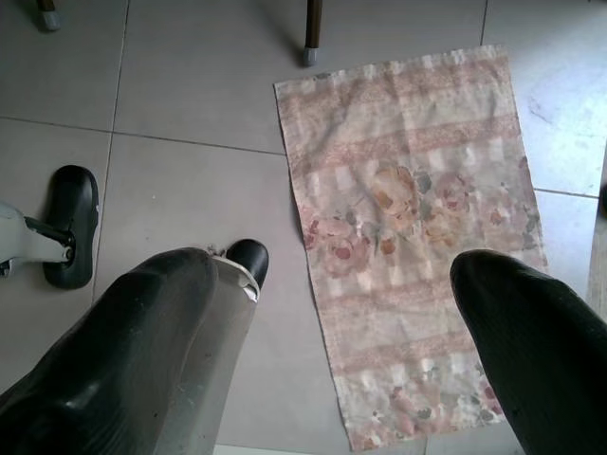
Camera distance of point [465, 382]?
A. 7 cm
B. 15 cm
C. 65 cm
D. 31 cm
C
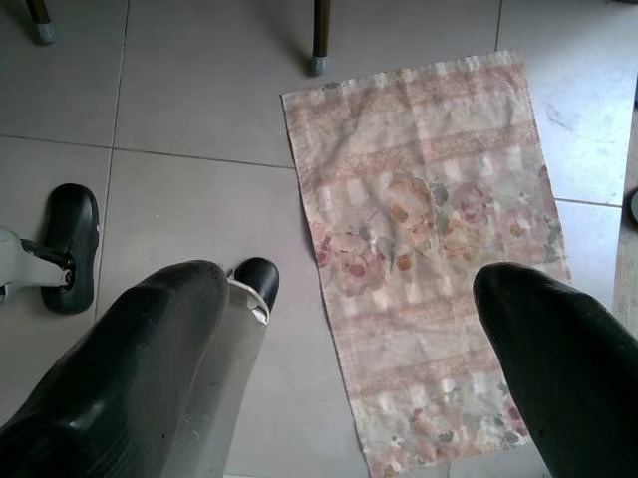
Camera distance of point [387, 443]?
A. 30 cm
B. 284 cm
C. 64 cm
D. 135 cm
C
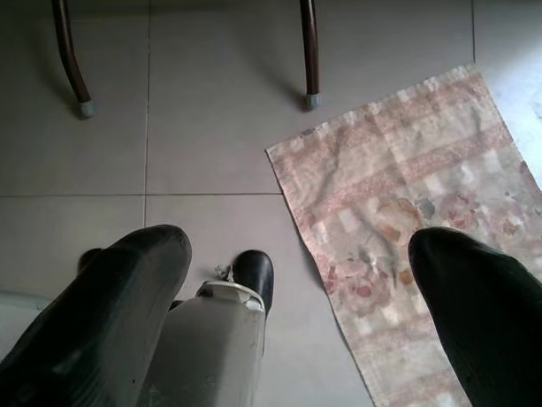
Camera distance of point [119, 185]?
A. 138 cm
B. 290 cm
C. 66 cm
C
